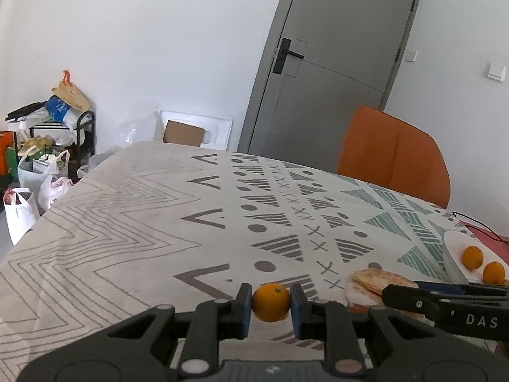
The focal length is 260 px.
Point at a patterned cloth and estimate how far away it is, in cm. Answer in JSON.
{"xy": [176, 225], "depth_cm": 23.5}
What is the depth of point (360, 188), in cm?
46.6
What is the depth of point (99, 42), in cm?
102.3
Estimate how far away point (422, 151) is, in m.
0.769
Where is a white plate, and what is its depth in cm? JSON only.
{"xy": [455, 241], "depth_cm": 32.6}
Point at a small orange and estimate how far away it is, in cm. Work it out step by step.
Location: (272, 298)
Edge pixels: (271, 283), (271, 322)
Apparent size = 322 − 283 = 39 px
Physical size ≈ 2.1 cm
Distance from the camera = focal length × physical size / apparent size = 260 × 2.1 / 39 = 14.0 cm
